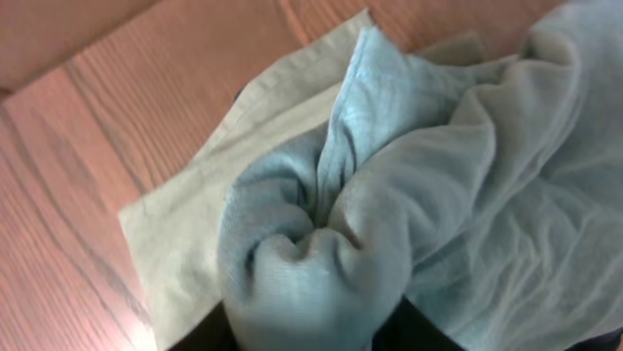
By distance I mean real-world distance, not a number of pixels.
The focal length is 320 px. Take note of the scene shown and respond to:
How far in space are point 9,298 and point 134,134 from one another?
0.524ft

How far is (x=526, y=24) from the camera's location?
0.258m

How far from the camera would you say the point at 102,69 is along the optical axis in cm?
26.4

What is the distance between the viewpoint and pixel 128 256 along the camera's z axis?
24.4 cm

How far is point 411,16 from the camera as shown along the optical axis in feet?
0.859

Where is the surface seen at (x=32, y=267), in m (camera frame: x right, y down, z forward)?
(-0.223, 0.072, 0.247)

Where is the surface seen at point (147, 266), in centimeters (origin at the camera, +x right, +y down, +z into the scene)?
(-12.6, 6.8, 23.6)

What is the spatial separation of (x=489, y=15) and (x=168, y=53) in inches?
10.62

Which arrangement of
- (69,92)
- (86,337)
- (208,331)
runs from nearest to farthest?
(208,331) → (86,337) → (69,92)

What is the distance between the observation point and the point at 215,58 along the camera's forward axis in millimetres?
261

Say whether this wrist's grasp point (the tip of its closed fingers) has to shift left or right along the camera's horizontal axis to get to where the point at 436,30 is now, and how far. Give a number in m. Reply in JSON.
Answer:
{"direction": "right", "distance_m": 0.102}

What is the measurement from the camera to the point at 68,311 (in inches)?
9.54

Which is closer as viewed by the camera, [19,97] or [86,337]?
[86,337]

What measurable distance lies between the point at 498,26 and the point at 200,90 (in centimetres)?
25.2

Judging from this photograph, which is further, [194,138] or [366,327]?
[194,138]

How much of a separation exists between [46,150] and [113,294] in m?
0.131

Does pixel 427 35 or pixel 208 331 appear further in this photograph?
pixel 427 35

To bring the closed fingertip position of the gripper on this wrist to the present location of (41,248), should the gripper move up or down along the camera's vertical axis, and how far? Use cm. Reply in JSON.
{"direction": "down", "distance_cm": 2.4}

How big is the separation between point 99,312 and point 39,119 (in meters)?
0.166

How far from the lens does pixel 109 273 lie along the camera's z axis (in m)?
0.244

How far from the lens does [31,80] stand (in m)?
0.266

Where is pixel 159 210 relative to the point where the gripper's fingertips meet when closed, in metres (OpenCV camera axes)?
(-0.118, -0.008, 0.145)

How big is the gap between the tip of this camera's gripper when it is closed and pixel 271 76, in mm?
194

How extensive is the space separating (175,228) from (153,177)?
48 millimetres

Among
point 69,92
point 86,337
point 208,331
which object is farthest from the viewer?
point 69,92

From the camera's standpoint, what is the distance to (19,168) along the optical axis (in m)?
0.256

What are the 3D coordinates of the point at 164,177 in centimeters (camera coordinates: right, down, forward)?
(-11.9, 0.1, 25.0)
